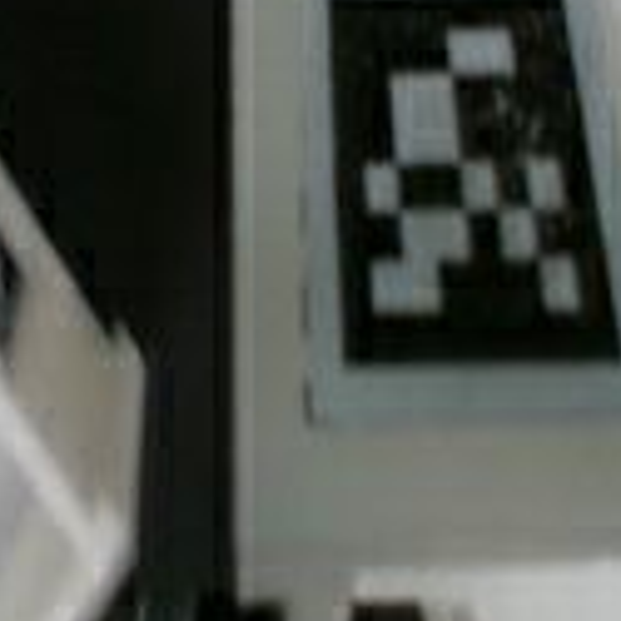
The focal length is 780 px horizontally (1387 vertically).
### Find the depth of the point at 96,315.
19.2 centimeters from the camera.

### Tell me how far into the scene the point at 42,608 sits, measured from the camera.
Somewhere near 17.4 centimeters.

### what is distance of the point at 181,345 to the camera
Estimated at 19.6 centimeters.

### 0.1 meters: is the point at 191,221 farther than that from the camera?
yes

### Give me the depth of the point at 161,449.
I'd estimate 20.3 centimeters.

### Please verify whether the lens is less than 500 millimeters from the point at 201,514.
yes

